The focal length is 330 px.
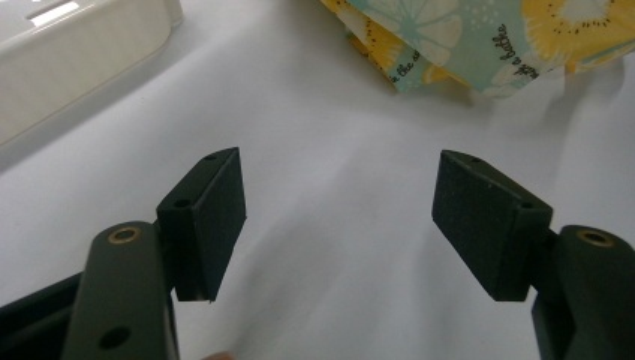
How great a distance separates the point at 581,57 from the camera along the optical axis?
13.8 cm

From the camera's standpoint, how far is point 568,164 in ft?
0.548

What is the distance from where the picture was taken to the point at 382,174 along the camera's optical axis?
0.155m

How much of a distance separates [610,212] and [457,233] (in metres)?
0.115

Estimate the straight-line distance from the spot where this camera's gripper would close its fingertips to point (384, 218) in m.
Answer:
0.049

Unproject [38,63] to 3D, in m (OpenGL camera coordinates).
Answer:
(-0.117, 0.049, -0.135)

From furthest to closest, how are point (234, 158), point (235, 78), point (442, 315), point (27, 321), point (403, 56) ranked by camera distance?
point (235, 78)
point (403, 56)
point (442, 315)
point (234, 158)
point (27, 321)

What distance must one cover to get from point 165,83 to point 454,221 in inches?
6.12

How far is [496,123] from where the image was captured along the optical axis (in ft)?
0.576

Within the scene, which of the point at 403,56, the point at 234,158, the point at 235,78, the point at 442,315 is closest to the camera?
the point at 234,158

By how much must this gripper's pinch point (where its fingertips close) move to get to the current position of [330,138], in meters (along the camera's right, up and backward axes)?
(0.002, 0.016, -0.055)

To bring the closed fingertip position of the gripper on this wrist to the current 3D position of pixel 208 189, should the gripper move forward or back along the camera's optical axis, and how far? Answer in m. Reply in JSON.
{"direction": "back", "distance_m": 0.028}

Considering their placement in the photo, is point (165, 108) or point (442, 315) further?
point (165, 108)

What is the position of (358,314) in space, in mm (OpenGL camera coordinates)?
(16, -51, -124)

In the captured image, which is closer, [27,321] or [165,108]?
[27,321]

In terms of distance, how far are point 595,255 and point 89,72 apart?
19.9 centimetres

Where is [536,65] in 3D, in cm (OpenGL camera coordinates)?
(9.4, 4.9, -13.9)

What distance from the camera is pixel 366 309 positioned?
4.93 inches

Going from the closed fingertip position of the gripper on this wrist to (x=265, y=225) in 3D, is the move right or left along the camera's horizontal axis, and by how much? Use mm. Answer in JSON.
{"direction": "left", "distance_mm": 27}

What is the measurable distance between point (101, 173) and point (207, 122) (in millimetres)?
52

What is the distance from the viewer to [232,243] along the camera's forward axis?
3.83 inches

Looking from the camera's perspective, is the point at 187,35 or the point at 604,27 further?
the point at 187,35

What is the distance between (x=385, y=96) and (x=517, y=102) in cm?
7.7

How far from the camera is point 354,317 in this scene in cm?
12.4

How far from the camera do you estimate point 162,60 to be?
17.8 cm

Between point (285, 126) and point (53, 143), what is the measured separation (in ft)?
0.353

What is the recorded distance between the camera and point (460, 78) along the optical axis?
15.0 centimetres
